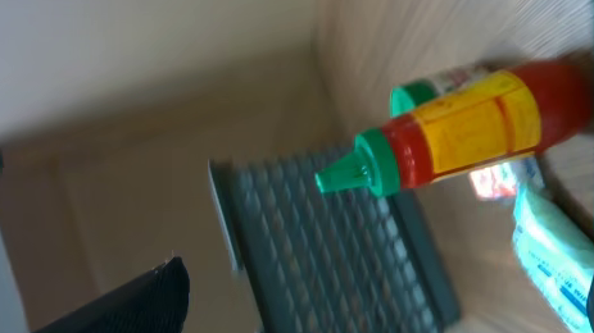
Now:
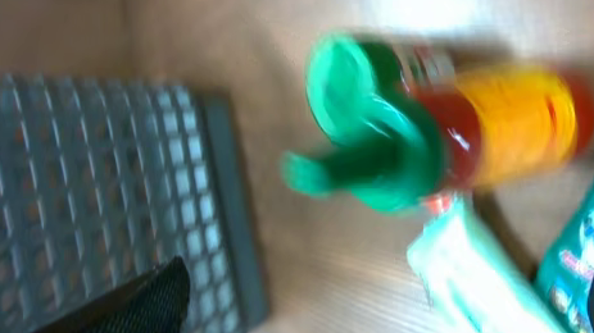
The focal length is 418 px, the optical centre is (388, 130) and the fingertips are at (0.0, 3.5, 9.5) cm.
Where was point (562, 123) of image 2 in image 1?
[518, 113]
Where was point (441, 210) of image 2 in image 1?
[514, 196]
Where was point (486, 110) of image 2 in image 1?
[432, 125]
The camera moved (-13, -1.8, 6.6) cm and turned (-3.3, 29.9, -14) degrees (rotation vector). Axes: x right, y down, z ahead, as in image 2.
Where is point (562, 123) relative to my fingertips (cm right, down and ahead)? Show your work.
In image 1: (518, 113)
Lens distortion: small
Without the rotation = (518, 113) rotated by (3.3, -29.9, 14) degrees = (300, 94)
Parallax in x = 300 − 562 = -262 px
Pixels from centre = 300 − 388 = -88 px
Depth = (focal length × move right − pixels from centre × move ahead) / parallax = (418 × (-13) − (-88) × 6.6) / (-262) = (-5434 − (-580.8)) / (-262) = -4853.2 / (-262) = 18.5 cm
Right of the camera = (x − centre x) × depth / focal length = (562 − 388) × 18.5 / 418 = 7.7 cm
Down from the camera = (y − centre y) × depth / focal length = (123 − 130) × 18.5 / 418 = -0.3 cm
From the fingertips = (right, down, depth) − fingertips = (7.7, -0.3, 18.5) − (0.0, 3.5, 9.5) = (7.7, -3.8, 9.0) cm
Would the fingertips close on that exact spot? no
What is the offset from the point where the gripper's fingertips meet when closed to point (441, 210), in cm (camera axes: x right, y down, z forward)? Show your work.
In image 1: (514, 196)
Lens distortion: small
Without the rotation = (514, 196) rotated by (3.3, -29.9, 14) degrees = (276, 172)
Parallax in x = 276 − 441 = -165 px
Pixels from centre = 276 − 388 = -112 px
Depth = (focal length × move right − pixels from centre × move ahead) / parallax = (418 × (-13) − (-112) × 6.6) / (-165) = (-5434 − (-739.2)) / (-165) = -4694.8 / (-165) = 28.5 cm
Right of the camera = (x − centre x) × depth / focal length = (441 − 388) × 28.5 / 418 = 3.6 cm
Down from the camera = (y − centre y) × depth / focal length = (210 − 130) × 28.5 / 418 = 5.5 cm
From the fingertips = (right, down, depth) − fingertips = (3.6, 5.5, 28.5) − (0.0, 3.5, 9.5) = (3.6, 2.0, 19.0) cm
Would the fingertips close on that exact spot? no
